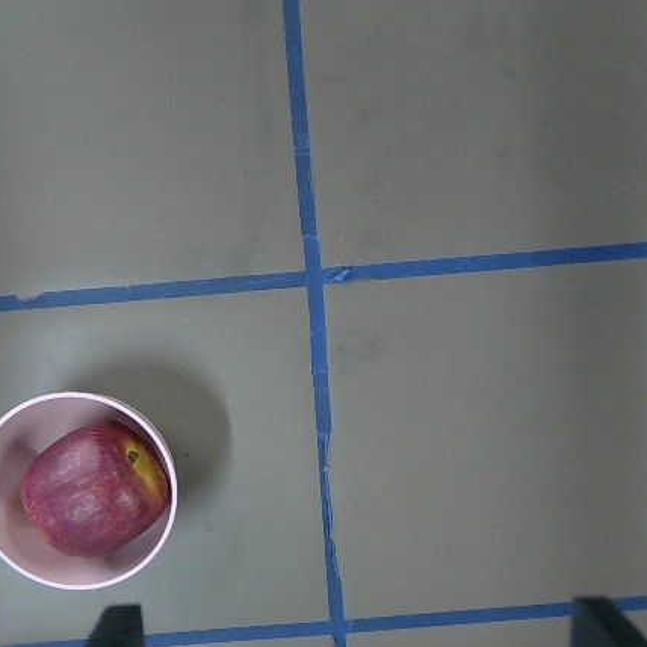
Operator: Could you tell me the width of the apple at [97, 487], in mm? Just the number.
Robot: 78
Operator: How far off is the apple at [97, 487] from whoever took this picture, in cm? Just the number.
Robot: 40.5
